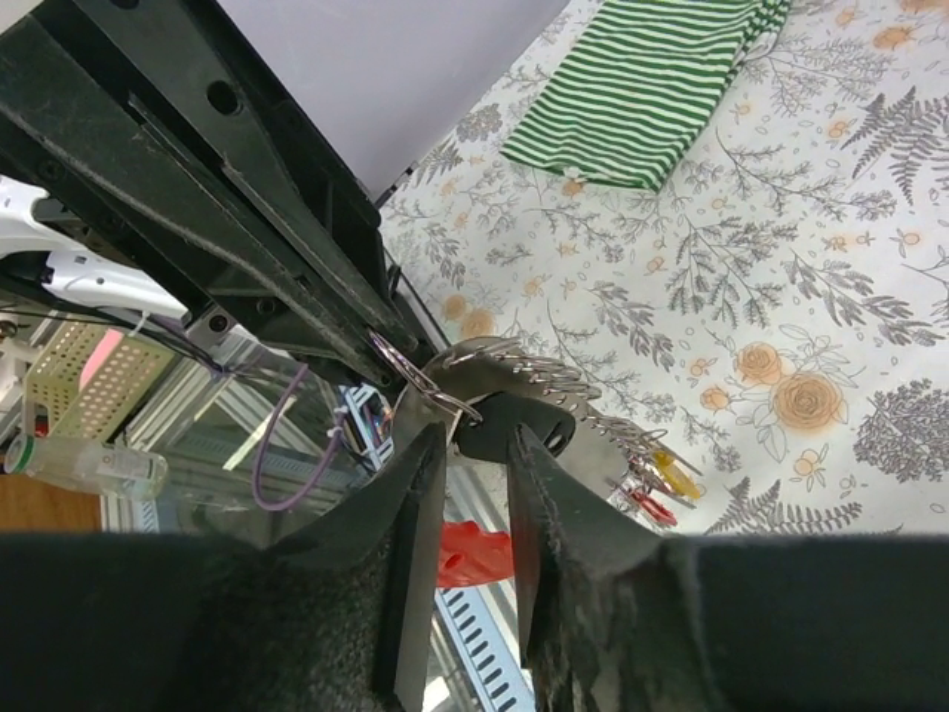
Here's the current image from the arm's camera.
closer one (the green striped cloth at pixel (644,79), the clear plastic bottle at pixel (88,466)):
green striped cloth
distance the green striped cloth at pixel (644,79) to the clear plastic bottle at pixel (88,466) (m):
0.76
